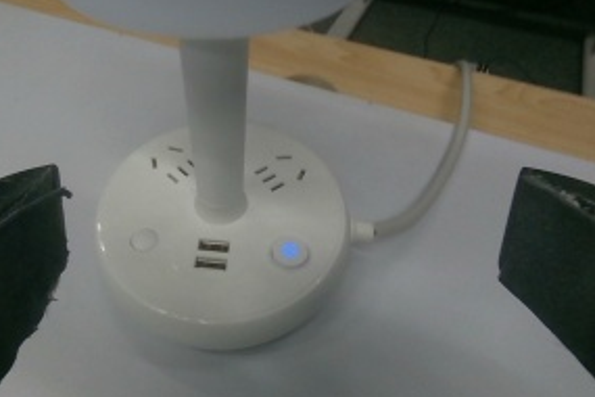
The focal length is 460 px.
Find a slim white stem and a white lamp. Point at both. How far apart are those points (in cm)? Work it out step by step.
Slim white stem: at (211, 59), depth ≈ 14.3 cm
White lamp: at (224, 222), depth ≈ 20.3 cm
Gap across the image ≈ 6.0 cm
Depth gap = 20.3 − 14.3 = 6.0 cm
Straight-line distance = √(gap across the image² + depth gap²) = √(6.0² + 6.0²) = 8.5 cm
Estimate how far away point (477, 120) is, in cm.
33.0
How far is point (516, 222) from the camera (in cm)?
8.2
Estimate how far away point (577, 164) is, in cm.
27.0
